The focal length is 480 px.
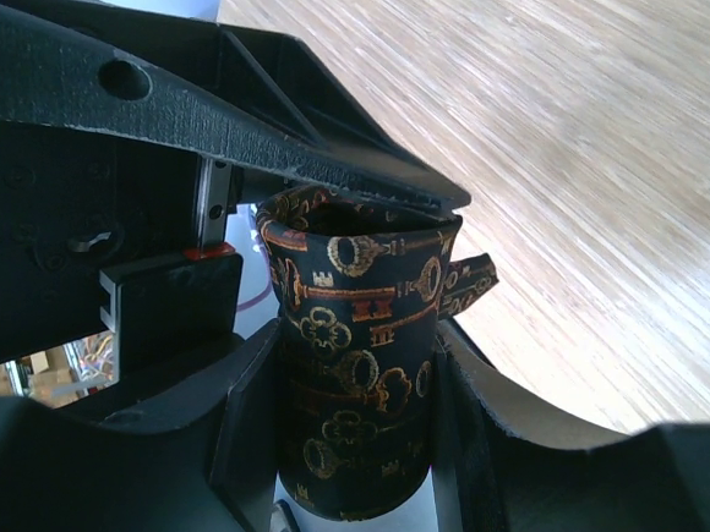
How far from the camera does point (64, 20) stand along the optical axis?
106 mm

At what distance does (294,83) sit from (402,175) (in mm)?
54

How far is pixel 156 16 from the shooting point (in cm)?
11.9

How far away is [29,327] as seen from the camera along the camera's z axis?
15.1 cm

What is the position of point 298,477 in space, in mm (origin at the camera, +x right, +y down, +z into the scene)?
(-14, 52, 118)

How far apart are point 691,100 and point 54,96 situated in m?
0.291

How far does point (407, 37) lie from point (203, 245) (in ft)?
0.975

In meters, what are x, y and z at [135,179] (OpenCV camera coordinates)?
(-0.070, -0.028, 0.153)

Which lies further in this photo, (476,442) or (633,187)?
(633,187)

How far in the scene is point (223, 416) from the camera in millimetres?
77

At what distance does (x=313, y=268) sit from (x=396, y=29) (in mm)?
365

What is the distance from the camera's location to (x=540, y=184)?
0.324m

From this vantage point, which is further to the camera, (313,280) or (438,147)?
(438,147)

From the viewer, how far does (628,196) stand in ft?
0.927

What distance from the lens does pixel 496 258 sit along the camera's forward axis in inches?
14.15

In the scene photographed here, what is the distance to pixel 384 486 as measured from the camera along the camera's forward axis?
0.114 m

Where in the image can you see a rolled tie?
(358,345)

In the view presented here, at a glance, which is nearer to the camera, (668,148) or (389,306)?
(389,306)
